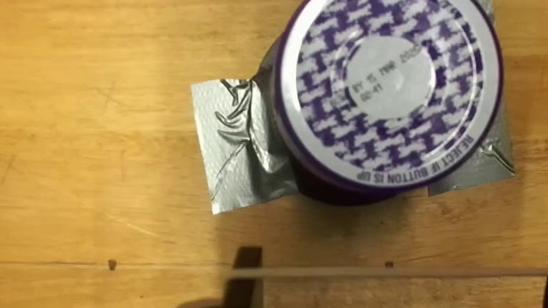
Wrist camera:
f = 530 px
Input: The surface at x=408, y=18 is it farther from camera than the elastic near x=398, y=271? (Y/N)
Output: N.
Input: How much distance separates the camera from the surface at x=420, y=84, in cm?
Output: 15.3 centimetres.
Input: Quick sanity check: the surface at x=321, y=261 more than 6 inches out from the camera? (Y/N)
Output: Y.
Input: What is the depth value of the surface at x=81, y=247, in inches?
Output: 11.7 inches.
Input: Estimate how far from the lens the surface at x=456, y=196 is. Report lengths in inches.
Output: 11.3 inches.
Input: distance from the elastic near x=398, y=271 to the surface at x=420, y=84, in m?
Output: 0.162 metres.
